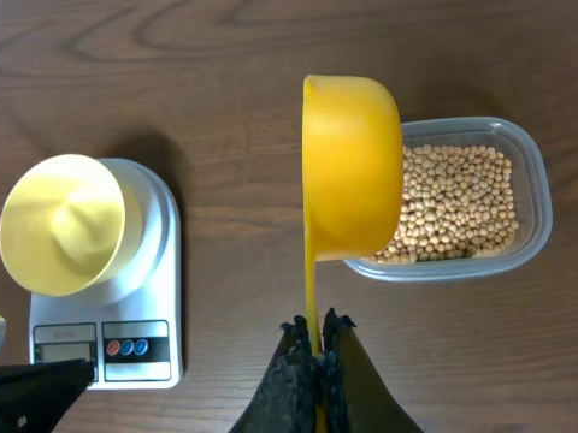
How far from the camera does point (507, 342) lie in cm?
31.9

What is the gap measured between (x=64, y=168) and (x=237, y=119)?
0.544 feet

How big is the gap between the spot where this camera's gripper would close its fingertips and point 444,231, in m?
0.234

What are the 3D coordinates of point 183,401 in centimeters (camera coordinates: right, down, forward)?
(-9.7, 17.1, 36.6)

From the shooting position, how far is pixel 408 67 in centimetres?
38.2

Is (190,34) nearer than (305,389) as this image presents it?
No

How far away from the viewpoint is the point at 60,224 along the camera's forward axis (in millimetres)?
378

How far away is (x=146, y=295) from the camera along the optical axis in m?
0.368

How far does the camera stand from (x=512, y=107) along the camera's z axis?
354mm

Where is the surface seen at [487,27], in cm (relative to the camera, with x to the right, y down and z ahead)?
(19.6, -18.8, 37.3)

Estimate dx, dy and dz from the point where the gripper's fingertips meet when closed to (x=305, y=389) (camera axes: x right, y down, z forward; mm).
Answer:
(-1, -3, -25)

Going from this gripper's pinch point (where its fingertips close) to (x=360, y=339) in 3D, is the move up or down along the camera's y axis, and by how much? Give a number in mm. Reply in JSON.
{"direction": "down", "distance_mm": 75}

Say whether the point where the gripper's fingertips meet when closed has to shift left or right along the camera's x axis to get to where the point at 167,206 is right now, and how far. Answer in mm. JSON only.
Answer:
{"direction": "left", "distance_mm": 119}

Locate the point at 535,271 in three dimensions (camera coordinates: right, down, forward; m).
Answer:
(0.212, 0.047, 0.324)

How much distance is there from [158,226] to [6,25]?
0.363 metres

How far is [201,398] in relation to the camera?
363mm

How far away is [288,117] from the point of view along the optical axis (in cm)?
39.7

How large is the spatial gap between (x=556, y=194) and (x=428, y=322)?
0.529ft

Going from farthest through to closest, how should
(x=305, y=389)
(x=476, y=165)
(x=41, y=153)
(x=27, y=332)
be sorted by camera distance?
1. (x=41, y=153)
2. (x=27, y=332)
3. (x=476, y=165)
4. (x=305, y=389)

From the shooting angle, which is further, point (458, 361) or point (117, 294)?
point (117, 294)

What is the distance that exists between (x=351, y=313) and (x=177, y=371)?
16.5 cm

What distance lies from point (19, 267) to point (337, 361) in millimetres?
352

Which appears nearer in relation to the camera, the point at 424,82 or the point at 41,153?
the point at 424,82

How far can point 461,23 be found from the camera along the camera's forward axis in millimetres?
379

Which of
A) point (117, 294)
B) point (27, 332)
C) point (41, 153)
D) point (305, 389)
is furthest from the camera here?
point (41, 153)

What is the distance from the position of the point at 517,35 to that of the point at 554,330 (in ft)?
0.907

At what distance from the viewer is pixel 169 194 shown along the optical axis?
0.388m
